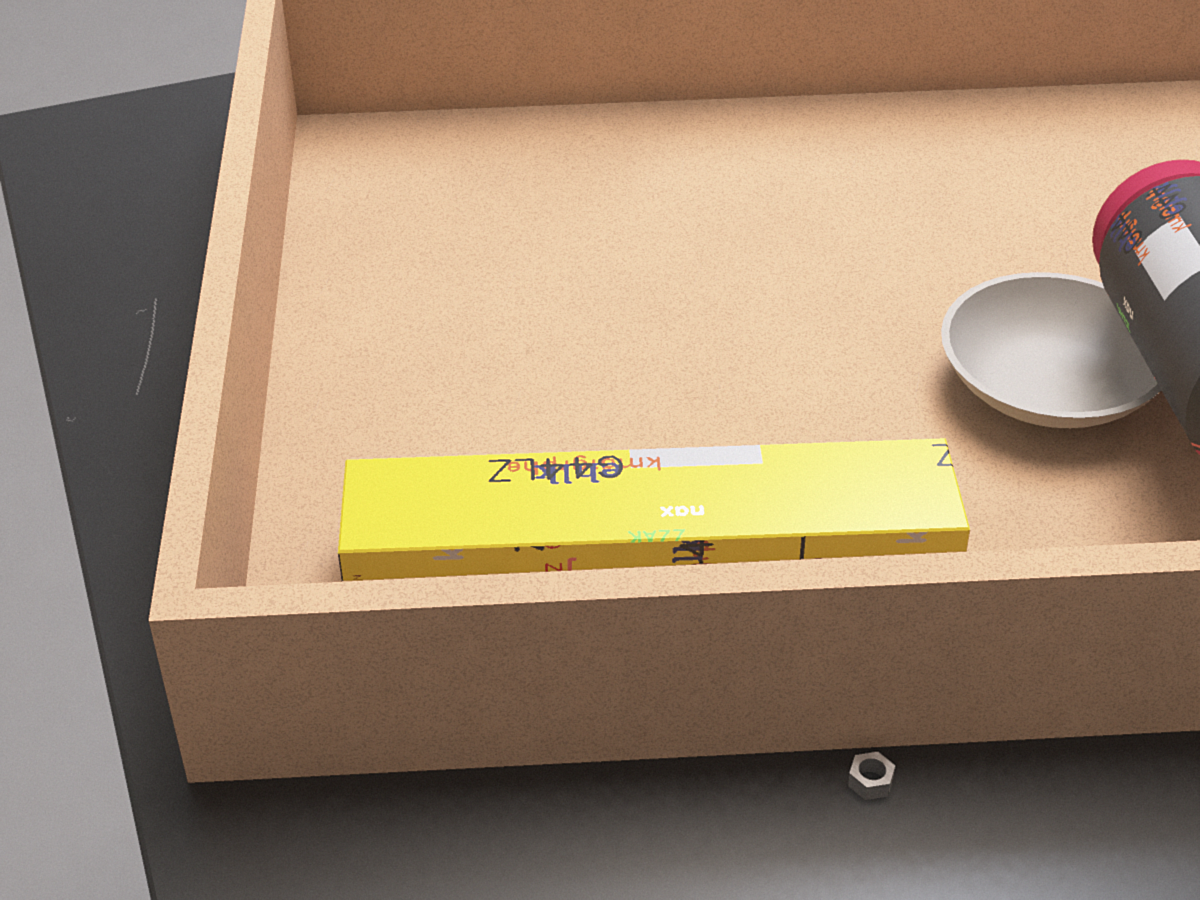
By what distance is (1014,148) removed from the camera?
2.848 ft

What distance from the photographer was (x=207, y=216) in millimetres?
839

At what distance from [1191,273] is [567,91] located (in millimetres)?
338

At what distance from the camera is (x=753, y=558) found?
63.7 centimetres

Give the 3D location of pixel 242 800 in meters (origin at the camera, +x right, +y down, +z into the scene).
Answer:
(-0.112, 0.110, 0.602)

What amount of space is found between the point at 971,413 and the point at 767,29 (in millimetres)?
240

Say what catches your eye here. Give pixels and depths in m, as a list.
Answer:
- box [647,508]: 0.641 m
- bowl [1047,350]: 0.754 m

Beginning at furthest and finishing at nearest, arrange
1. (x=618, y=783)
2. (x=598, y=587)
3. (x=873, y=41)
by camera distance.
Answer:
(x=873, y=41)
(x=618, y=783)
(x=598, y=587)

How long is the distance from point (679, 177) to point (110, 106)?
0.276m

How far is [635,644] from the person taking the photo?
577 millimetres

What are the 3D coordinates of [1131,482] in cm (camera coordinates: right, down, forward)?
(19.5, 1.2, 70.3)

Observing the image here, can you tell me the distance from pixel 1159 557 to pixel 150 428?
378 mm

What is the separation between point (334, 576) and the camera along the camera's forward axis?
671mm

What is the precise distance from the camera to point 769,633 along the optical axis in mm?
577

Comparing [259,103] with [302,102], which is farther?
[302,102]

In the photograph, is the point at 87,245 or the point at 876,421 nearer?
the point at 876,421

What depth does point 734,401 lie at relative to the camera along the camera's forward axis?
2.424 ft

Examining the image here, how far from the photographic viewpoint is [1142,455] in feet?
2.342
